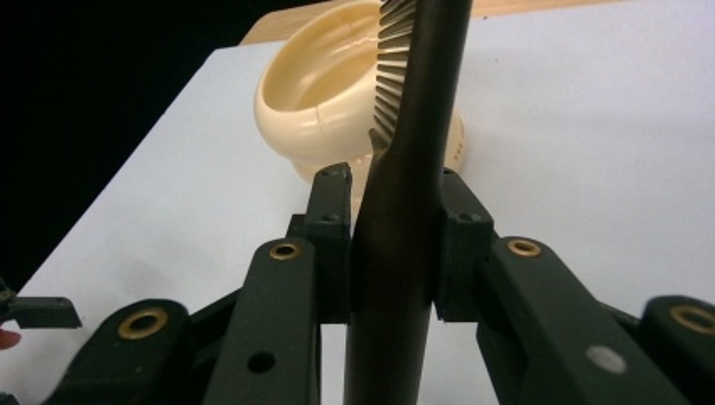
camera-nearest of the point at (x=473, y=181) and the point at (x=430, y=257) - The point at (x=430, y=257).
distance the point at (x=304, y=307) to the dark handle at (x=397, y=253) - 27 mm.
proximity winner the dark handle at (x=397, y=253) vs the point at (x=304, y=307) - The point at (x=304, y=307).
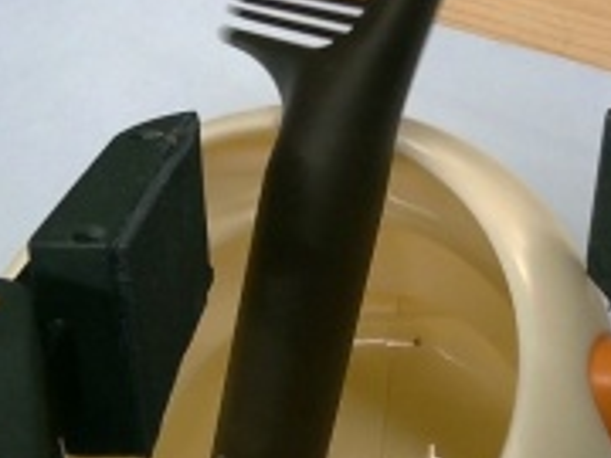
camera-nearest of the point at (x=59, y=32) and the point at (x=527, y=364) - The point at (x=527, y=364).
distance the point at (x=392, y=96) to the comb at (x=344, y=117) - 6 mm.
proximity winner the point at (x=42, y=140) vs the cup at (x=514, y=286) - The cup at (x=514, y=286).
